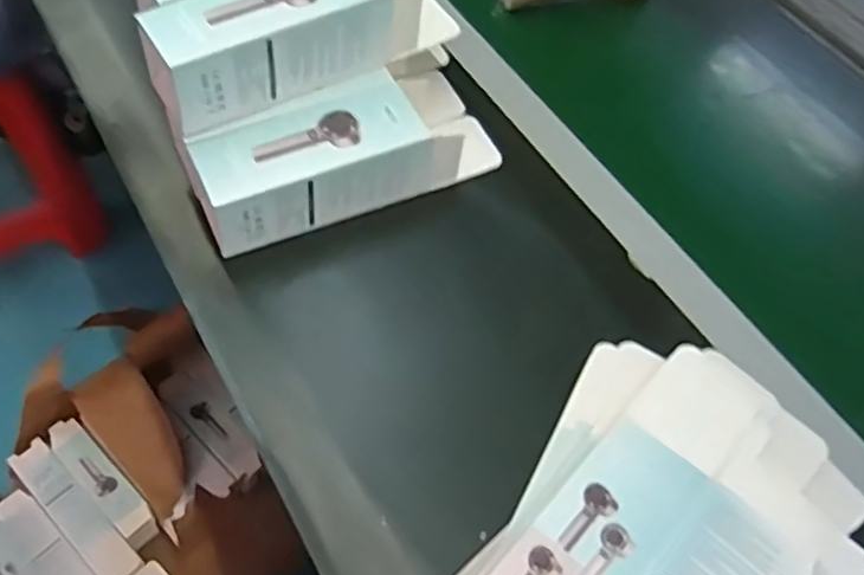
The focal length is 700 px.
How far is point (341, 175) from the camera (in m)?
0.493
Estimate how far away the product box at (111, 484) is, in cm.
109.8
